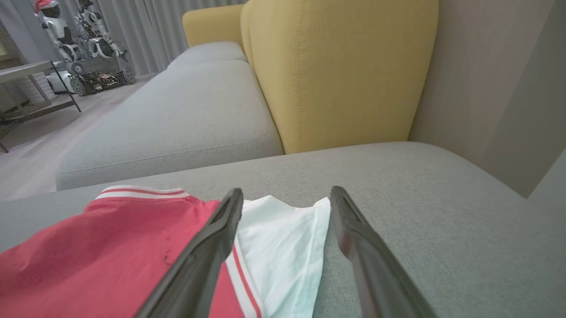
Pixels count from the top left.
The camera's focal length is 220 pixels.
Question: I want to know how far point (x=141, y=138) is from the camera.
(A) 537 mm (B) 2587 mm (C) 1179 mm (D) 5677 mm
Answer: (A)

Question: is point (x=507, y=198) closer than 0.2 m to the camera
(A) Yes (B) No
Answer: (B)

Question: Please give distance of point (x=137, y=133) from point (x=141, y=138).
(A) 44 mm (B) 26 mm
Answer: (B)

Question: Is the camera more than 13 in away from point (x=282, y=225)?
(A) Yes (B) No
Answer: (B)

